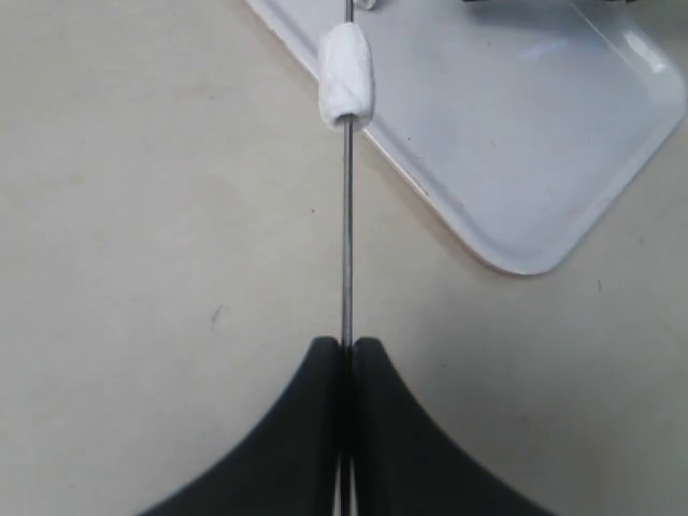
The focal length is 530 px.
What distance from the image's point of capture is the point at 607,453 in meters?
0.221

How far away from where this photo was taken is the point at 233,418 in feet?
0.602

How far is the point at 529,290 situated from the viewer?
0.238 meters

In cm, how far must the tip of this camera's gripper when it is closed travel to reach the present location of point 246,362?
8.2

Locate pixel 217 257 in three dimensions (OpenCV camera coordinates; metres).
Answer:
(-0.048, 0.009, 0.202)

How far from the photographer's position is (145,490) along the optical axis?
16.9 centimetres

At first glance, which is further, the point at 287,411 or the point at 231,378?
the point at 231,378

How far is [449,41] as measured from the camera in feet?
0.910

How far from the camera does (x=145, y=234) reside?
19.8 centimetres

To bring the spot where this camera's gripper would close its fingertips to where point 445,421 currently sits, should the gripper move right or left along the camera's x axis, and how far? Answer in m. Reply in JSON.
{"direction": "right", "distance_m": 0.038}

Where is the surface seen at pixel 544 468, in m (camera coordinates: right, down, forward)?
(0.080, 0.092, 0.210)

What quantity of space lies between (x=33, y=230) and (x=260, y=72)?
11.3 cm

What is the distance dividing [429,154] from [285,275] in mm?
93

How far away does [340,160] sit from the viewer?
0.234m

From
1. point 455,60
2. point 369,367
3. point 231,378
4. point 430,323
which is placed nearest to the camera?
point 369,367

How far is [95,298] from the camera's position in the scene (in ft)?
0.608

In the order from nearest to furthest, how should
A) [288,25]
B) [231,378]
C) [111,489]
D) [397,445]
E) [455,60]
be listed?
[397,445], [111,489], [231,378], [288,25], [455,60]

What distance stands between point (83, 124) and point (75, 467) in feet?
0.403

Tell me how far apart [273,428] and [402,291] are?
146mm

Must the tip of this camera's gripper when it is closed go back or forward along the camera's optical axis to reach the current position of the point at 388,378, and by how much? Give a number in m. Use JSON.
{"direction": "back", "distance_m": 0.024}

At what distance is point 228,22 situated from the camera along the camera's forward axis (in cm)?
24.3

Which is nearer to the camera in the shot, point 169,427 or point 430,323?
point 169,427

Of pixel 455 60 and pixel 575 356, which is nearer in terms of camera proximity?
pixel 575 356

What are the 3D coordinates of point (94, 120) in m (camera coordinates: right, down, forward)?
(-0.097, -0.044, 0.208)

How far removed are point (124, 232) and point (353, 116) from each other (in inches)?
4.51

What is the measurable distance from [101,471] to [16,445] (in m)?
0.026

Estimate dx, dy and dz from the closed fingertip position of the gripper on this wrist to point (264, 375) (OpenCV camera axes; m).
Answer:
(-0.030, 0.019, 0.072)
